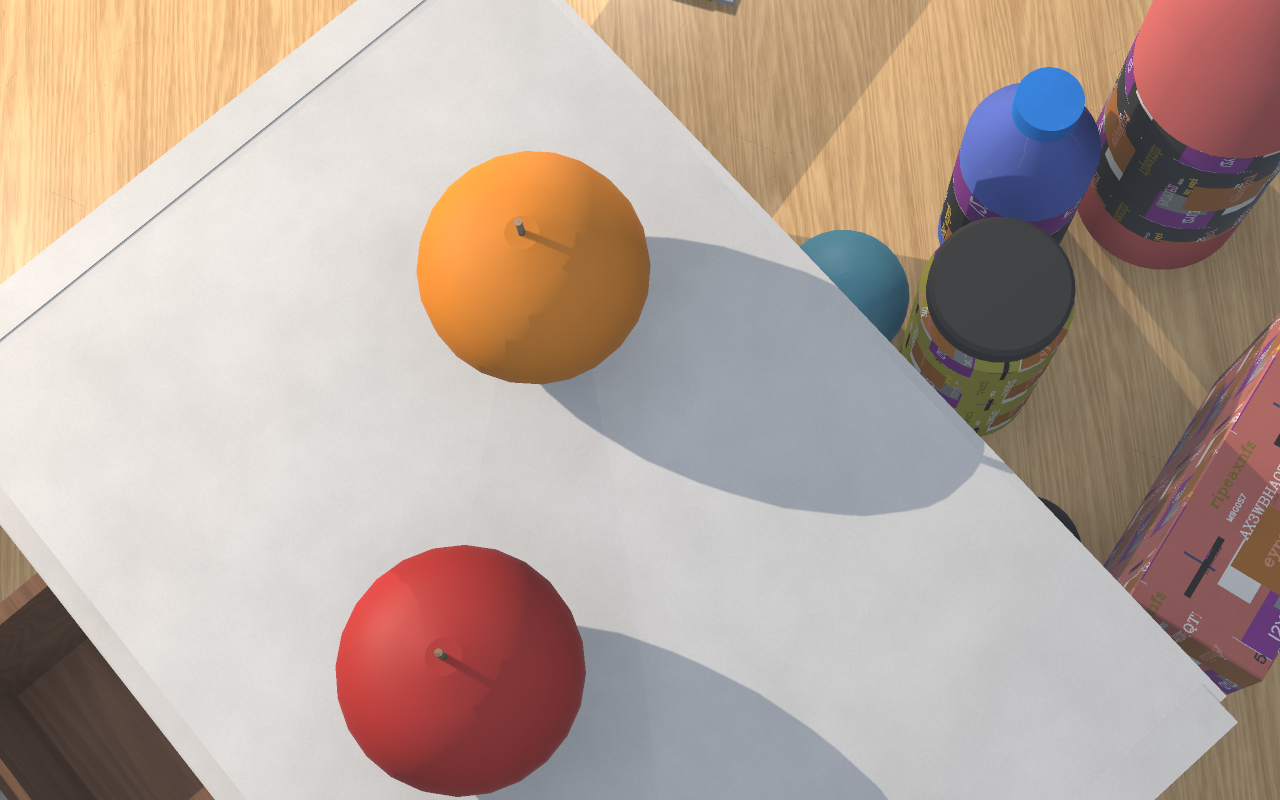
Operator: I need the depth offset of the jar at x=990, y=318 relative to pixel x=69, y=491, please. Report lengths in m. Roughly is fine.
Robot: 0.15 m
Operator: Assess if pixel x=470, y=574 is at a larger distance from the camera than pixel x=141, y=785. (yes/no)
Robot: no
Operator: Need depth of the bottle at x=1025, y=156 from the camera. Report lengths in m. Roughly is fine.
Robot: 0.84 m
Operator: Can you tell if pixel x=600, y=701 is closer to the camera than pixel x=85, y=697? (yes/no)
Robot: yes
